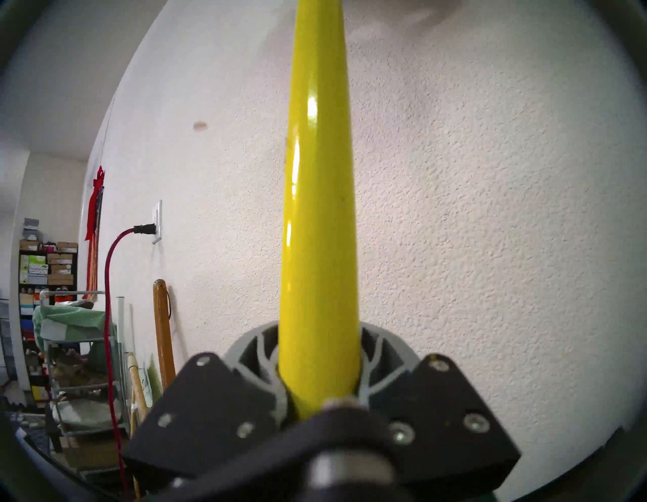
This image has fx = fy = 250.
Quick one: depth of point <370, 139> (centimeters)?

Approximately 28.3cm.

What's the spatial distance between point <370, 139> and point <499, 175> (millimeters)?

Approximately 143mm.

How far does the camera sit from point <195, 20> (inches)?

Approximately 29.8in.

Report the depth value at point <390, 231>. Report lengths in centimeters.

Approximately 26.0cm.

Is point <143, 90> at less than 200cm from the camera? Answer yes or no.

Yes.

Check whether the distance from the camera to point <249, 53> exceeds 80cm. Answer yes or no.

No.

